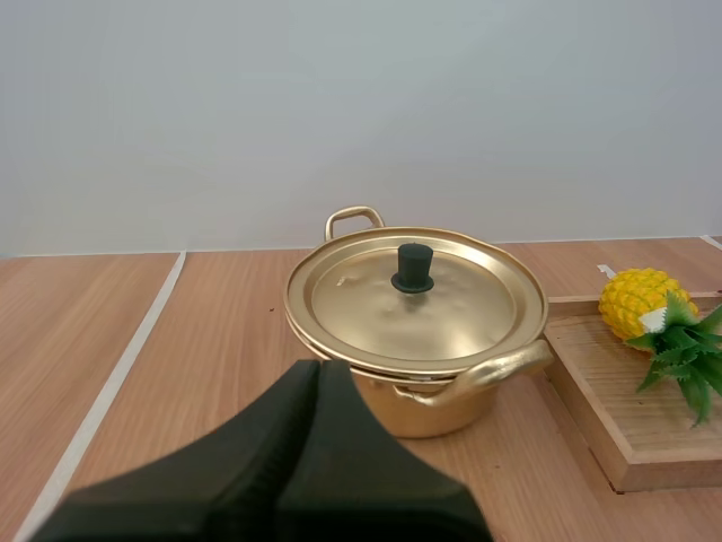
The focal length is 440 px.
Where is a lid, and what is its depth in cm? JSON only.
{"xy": [407, 302], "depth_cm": 27.1}
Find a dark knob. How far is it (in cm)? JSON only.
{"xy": [412, 279], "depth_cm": 27.8}
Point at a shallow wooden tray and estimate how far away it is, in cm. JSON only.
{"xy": [645, 445], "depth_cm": 26.1}
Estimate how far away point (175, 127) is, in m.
0.417
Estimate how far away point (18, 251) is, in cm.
46.9
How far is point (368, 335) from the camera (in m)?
0.253
